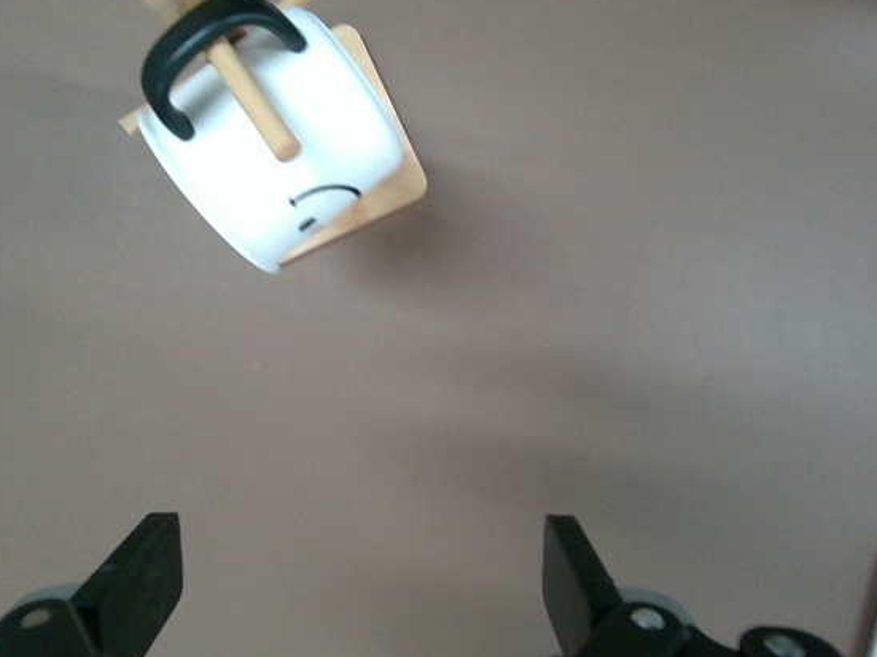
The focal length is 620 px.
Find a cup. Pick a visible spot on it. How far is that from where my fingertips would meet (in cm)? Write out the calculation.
Where the fingertips would meet: pixel (362, 548), depth ≈ 16.4 cm
Cup: pixel (263, 204), depth ≈ 26.2 cm
Forward = object depth - fingertip depth = 26.2 - 16.4 = 9.8 cm
Right of the fingertips ≈ -4.8 cm
Down from the fingertips ≈ -10.9 cm
Total distance = √(forward² + right² + down²) = √(9.8² + (-4.8)² + (-10.9)²) = 15.4 cm
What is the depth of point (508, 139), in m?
0.535
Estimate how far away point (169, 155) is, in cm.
25.3
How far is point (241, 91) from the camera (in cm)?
21.6
